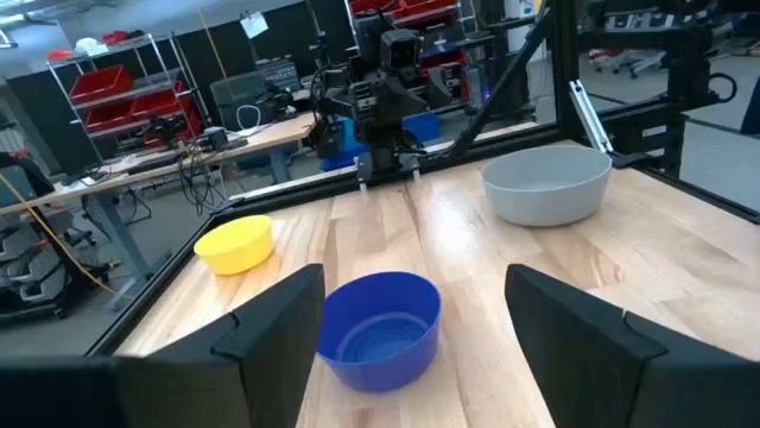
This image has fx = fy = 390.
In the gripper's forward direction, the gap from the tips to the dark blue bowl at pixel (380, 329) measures 22.0 cm.
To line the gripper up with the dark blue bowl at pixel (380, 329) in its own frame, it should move 1.4 cm left and 17.7 cm down.
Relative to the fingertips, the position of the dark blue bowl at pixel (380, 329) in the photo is lower.
